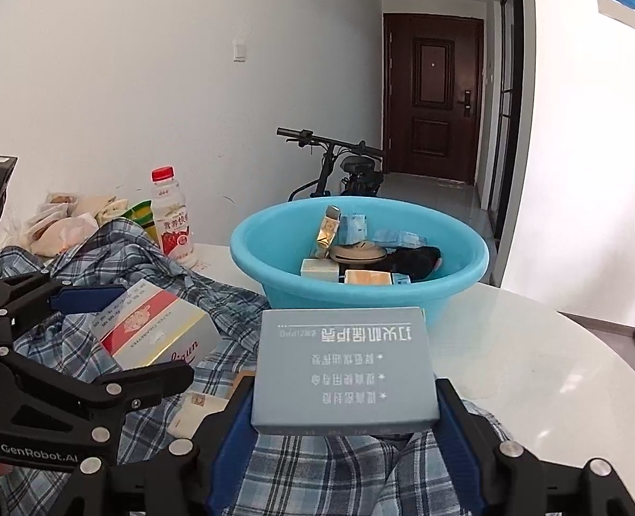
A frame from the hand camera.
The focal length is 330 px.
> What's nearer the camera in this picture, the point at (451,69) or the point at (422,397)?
point at (422,397)
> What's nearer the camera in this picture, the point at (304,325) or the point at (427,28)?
point at (304,325)
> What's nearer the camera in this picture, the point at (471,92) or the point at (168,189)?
point at (168,189)
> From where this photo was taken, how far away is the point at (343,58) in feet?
7.8
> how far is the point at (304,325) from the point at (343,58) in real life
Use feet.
9.3
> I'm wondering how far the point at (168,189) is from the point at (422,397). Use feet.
1.8
